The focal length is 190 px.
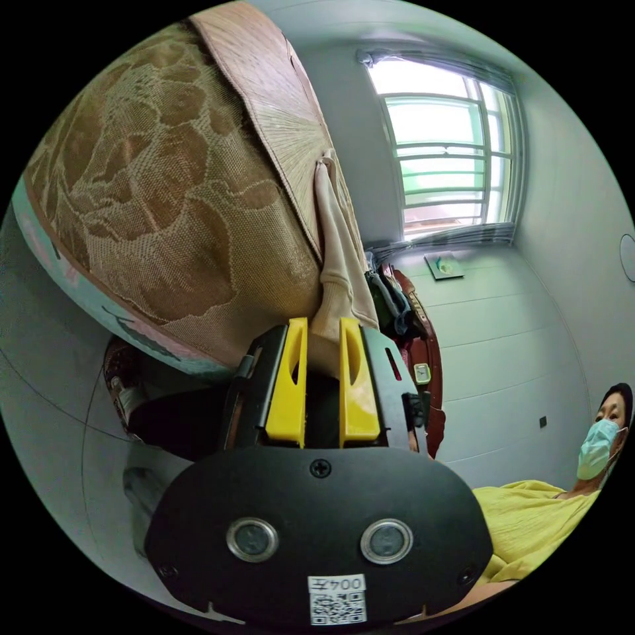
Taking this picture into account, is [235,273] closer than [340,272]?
Yes

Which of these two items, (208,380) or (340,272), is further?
(208,380)

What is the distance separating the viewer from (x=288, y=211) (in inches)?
5.48

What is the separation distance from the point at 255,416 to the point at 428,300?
2.559 m

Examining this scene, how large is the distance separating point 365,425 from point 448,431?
1954mm

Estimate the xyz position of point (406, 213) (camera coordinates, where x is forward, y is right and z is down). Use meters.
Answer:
(2.394, 1.329, -1.676)

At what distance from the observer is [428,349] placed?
1753mm

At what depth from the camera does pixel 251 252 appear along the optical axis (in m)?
0.127

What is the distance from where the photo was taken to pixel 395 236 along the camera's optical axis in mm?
2551

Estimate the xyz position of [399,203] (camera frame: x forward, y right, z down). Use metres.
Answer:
(2.102, 1.084, -1.634)

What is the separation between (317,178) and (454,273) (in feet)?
9.071

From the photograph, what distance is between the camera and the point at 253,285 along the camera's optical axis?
0.142 m

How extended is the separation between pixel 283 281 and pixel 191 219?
3.49 inches

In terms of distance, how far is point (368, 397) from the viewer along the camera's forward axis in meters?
0.074

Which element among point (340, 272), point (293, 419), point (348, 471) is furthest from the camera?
point (340, 272)

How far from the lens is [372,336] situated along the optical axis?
105 millimetres

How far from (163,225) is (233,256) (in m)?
0.053

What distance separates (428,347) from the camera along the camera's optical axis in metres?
1.761

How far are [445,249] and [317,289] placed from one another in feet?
10.390

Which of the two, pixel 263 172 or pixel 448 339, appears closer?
pixel 263 172

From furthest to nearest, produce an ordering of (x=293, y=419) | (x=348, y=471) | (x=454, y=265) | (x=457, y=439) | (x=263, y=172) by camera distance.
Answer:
(x=454, y=265), (x=457, y=439), (x=263, y=172), (x=293, y=419), (x=348, y=471)

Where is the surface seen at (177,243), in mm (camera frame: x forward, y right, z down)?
(93, -92, -52)

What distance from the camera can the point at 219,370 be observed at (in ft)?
0.778
